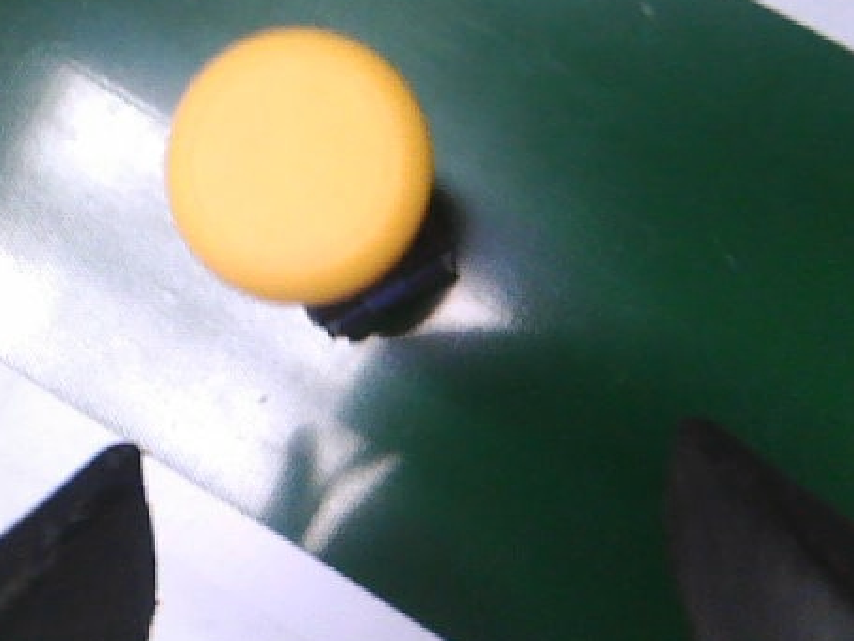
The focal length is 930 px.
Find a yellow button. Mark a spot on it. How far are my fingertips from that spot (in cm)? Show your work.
Where the fingertips would meet: pixel (423, 506), depth ≈ 11.7 cm
Yellow button: pixel (298, 151), depth ≈ 11.6 cm
Ahead = object depth − fingertip depth = 11.6 − 11.7 = -0.1 cm
Right of the fingertips ≈ -1.5 cm
Down from the fingertips ≈ -4.4 cm
Distance = √(ahead² + right² + down²) = √((-0.1)² + (-1.5)² + (-4.4)²) = 4.6 cm
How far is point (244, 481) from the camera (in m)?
0.20
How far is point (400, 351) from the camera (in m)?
0.20
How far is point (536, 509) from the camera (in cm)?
19.2
